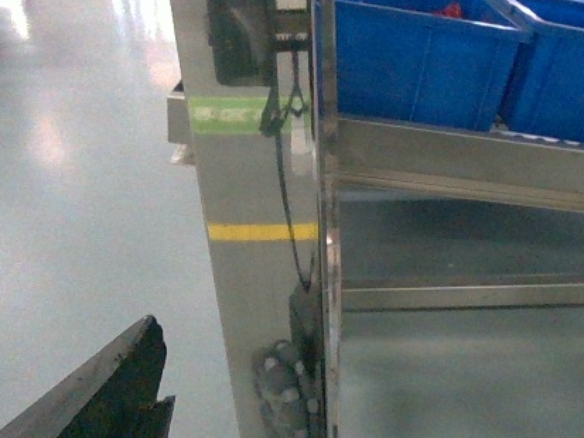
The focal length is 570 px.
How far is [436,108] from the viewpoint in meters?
0.83

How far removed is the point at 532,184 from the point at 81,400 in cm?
86.1

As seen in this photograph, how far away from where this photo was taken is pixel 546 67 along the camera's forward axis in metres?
0.79

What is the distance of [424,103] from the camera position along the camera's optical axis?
833 mm

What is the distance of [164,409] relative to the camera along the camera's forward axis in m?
0.10

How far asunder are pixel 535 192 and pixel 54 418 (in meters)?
0.87

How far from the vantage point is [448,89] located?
818 mm

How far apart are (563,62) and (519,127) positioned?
116 mm

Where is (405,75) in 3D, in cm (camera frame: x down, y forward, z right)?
(-21.0, 80.9, 16.5)

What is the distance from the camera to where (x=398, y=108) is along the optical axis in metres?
0.84

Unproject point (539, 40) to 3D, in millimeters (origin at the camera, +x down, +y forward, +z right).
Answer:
(-258, 771, 354)

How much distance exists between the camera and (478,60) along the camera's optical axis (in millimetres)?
790

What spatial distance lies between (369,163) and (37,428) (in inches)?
31.02

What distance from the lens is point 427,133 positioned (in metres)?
0.80
